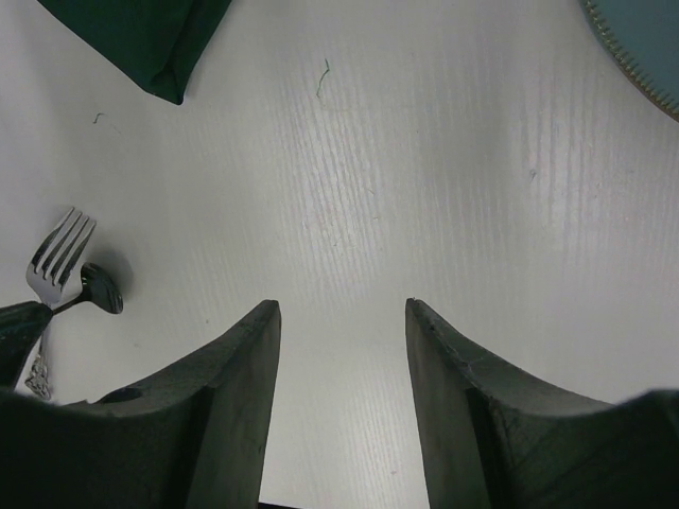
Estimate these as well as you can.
Give the depth of pixel (x=428, y=75) relative to the camera. Report lengths in m. Round it. Leave out the unit.
0.20
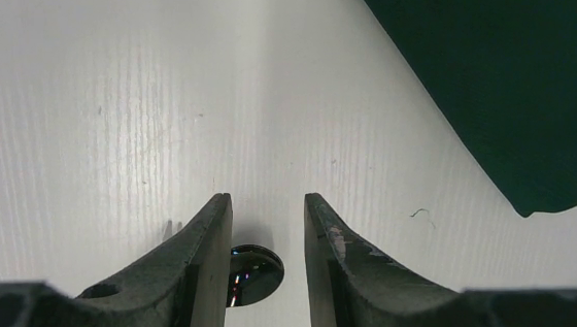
Give the depth of pixel (x=406, y=229) relative to the camera. Report lengths in m. Round it. Leave out the unit.
0.27
